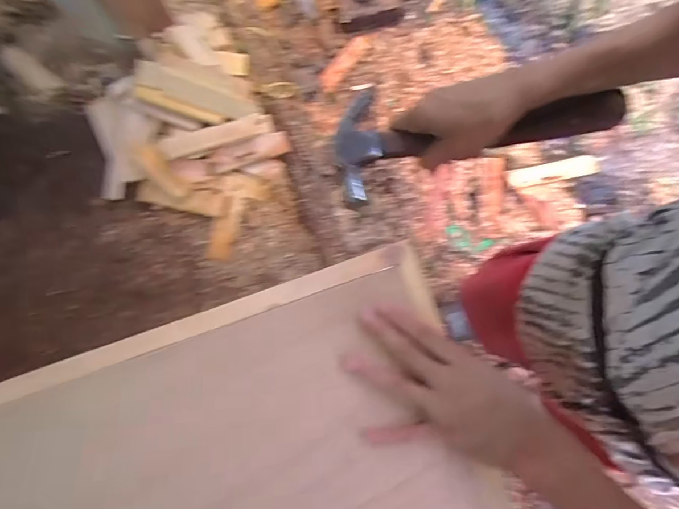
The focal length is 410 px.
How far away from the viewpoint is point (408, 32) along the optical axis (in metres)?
1.559

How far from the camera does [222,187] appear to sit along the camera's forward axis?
1334mm

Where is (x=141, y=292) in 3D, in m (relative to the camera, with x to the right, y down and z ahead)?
(-0.632, 0.120, 1.325)

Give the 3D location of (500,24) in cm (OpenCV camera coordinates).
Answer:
(60.8, -87.0, 156.6)

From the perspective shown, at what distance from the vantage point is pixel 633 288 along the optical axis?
1.207ft

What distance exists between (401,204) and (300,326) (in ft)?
3.709

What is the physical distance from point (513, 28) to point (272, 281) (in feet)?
4.254

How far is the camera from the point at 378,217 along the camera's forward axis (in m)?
1.477

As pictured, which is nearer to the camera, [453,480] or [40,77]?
[453,480]

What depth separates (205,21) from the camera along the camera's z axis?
140.2cm

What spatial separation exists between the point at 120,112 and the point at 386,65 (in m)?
0.940

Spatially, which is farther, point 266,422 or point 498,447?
point 266,422

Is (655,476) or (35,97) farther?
(35,97)

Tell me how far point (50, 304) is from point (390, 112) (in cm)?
130.7

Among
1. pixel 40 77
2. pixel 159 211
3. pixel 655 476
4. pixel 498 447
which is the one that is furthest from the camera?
pixel 40 77

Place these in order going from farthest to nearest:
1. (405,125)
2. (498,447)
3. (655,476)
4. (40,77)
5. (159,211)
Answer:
(40,77) → (159,211) → (655,476) → (405,125) → (498,447)

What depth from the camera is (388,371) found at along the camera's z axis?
1.246 ft

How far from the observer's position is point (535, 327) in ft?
1.701

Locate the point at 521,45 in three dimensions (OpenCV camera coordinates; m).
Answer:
(0.678, -0.777, 1.543)

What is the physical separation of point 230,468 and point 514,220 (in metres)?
1.258

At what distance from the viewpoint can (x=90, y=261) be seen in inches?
53.58

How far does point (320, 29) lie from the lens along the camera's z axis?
159.1 centimetres

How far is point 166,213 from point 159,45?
0.537 meters
